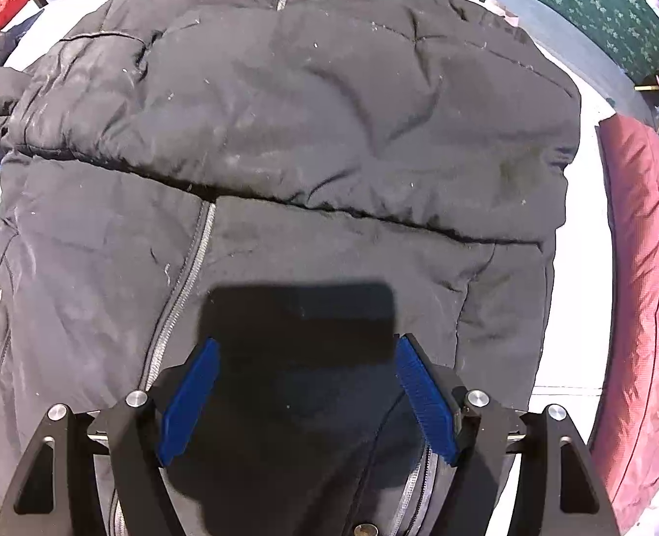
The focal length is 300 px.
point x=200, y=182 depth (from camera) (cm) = 22
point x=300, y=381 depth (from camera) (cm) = 20
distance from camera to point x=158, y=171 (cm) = 21
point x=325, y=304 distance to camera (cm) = 21
